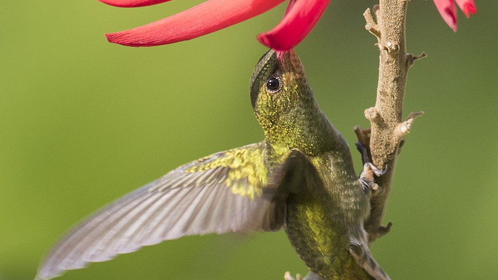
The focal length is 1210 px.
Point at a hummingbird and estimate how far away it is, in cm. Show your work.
Location: (258, 198)
Edges: (68, 232), (368, 201)
Apparent size = sqrt((368 - 68)**2 + (232 - 201)**2) = 302 px
Real size ~ 8.4 cm
Depth = focal length * real size / apparent size = 1210 * 8.4 / 302 = 33.7 cm
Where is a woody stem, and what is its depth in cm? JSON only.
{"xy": [389, 16], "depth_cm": 25.8}
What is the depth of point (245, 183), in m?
0.338
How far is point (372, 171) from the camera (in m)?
0.287
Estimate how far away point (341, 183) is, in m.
0.338
